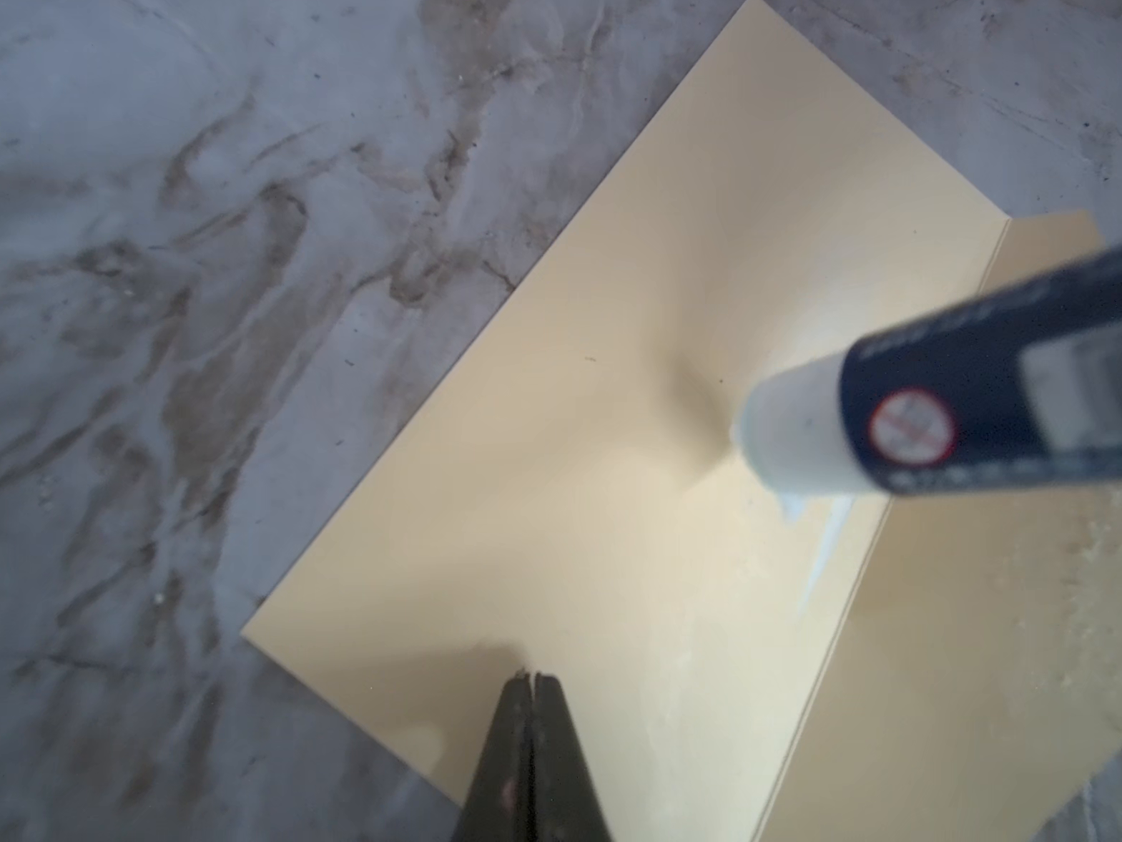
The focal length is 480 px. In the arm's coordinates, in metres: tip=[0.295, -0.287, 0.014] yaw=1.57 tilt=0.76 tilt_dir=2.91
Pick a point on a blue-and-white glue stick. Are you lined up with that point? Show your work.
Blue-and-white glue stick: at (1067, 378)
Going straight down, the gripper lands at: (526, 708)
Offset right in the image ~ 0.044 m
Offset up in the image ~ 0.042 m
Image right, in the arm's axes = (cos(yaw), sin(yaw)) = (cos(1.57), sin(1.57)) = (0.001, 1.000)
Image up, in the arm's axes = (-sin(yaw), cos(yaw)) = (-1.000, 0.001)
Move = offset right * image right + offset up * image up = 0.044 * (0.001, 1.000) + 0.042 * (-1.000, 0.001) = (-0.042, 0.044) m
New position = tip + move = (0.295, -0.287) + (-0.042, 0.044) = (0.253, -0.243) m
Length of the move = sqrt((-0.042)**2 + 0.044**2) = 0.061 m
Lined up (within 0.02 m)? 0.061 >= 0.02, so no
